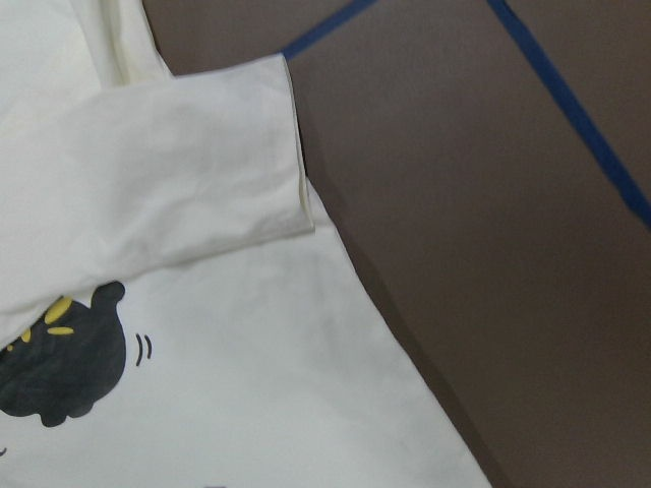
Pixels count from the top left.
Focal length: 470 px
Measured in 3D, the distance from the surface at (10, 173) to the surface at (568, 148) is 15.0 inches.
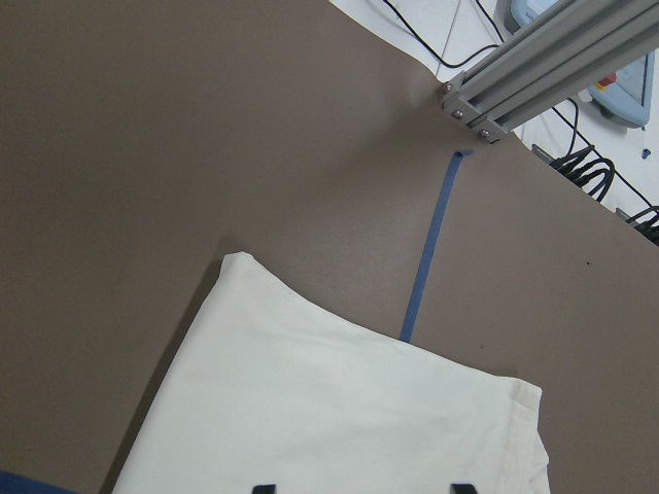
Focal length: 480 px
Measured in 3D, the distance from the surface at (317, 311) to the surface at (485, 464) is 7.1 inches.
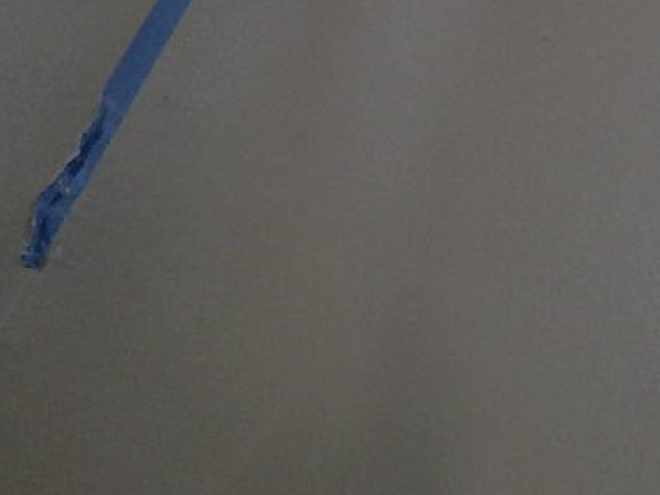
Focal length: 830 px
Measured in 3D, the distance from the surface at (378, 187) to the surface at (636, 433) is 4.2 inches.
